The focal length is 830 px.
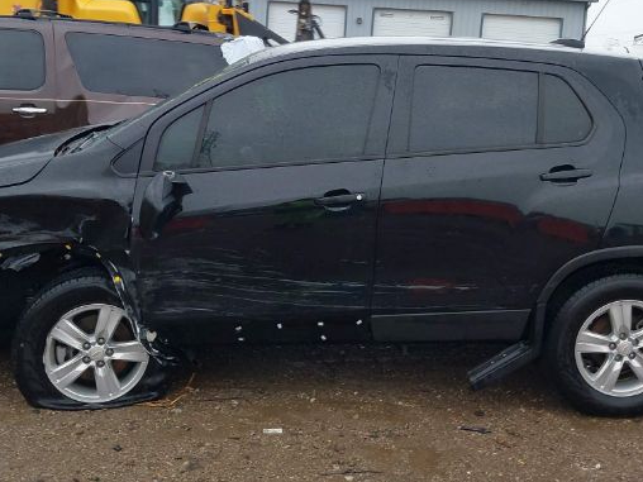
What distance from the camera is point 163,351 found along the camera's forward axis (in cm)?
405

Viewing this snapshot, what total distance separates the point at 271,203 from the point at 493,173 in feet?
3.40

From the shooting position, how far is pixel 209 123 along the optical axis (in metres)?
3.91

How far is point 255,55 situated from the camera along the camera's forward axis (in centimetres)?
423

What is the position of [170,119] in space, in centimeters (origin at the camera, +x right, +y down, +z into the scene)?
(-72, -58, 393)

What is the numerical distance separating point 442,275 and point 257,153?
1.03 meters

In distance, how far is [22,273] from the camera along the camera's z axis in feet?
13.4

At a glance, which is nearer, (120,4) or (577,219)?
(577,219)

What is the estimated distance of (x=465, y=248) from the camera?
388cm

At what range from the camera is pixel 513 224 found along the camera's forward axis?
3.86 meters

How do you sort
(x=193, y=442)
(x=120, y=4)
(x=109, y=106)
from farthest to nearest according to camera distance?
(x=120, y=4) → (x=109, y=106) → (x=193, y=442)

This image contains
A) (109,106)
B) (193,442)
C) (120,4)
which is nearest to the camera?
(193,442)

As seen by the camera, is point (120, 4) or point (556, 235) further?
point (120, 4)

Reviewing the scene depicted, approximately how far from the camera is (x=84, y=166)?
3.92 m

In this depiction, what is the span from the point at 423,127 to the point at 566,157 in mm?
684

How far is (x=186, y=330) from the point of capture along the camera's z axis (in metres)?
3.96

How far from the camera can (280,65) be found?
3969mm

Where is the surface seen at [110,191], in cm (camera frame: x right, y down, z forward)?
(-97, -23, 386)

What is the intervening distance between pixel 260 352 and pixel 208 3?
21.0 feet

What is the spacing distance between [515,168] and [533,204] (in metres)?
0.18

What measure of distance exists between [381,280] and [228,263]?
0.71 meters

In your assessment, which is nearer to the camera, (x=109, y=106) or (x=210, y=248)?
(x=210, y=248)

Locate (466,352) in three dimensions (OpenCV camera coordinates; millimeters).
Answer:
(855, 653, 4965)
